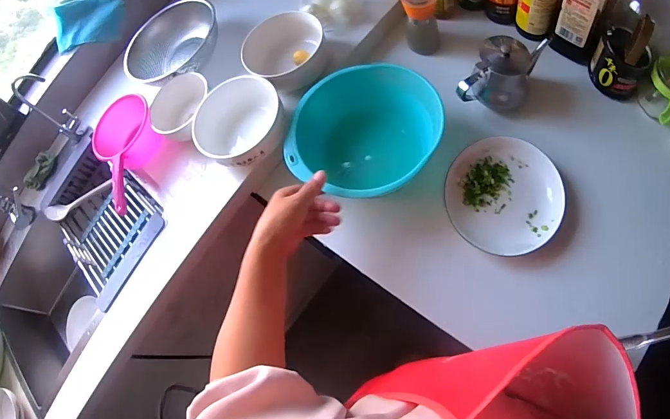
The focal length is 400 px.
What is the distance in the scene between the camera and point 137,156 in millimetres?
678

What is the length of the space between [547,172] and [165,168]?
0.65 metres

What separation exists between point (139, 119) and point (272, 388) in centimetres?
52.3

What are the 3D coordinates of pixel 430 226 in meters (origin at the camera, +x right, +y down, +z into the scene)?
(0.142, 0.025, 0.579)

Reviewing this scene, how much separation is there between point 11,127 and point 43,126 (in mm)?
91

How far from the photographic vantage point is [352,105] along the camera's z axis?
609 mm

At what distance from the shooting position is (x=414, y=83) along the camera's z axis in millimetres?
592

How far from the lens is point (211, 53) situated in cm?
74.9

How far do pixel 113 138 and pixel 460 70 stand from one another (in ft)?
2.18

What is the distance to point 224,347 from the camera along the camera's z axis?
0.43 m

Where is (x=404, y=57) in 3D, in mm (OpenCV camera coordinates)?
(132, -286, 701)

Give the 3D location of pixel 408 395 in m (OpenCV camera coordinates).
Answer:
(0.070, 0.177, 0.343)

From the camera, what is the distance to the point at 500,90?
0.57 metres

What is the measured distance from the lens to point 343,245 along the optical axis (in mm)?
604

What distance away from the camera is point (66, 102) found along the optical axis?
78.3cm

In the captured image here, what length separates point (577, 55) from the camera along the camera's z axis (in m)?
0.60
